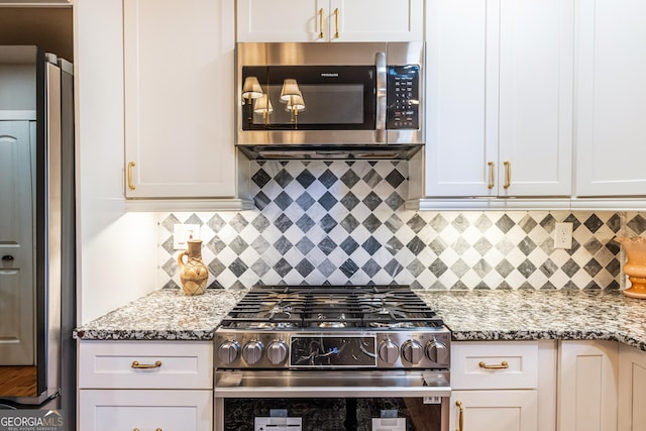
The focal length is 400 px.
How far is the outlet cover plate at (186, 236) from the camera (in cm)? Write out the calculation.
Edge pixels: (172, 234), (200, 234)
True size ≈ 14.1 cm
Size in pixels = 200 - 172 = 28 px
Distance = focal length × true size / size in pixels = 400 × 14.1 / 28 = 201.4 cm
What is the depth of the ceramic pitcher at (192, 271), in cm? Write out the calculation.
Edge pixels: (189, 240), (197, 295)
True size ≈ 26.7 cm
Size in pixels = √((197 - 189)² + (295 - 240)²) = 56 px
Distance = focal length × true size / size in pixels = 400 × 26.7 / 56 = 190.7 cm
